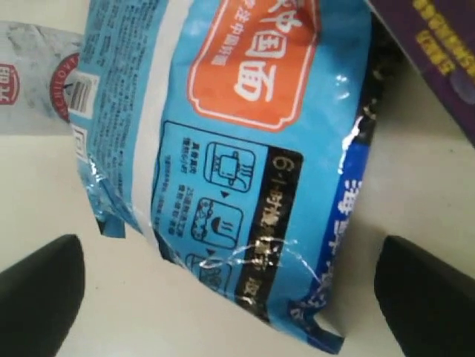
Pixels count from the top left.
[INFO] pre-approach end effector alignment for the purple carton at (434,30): right by 4.5 cm and up by 7.1 cm
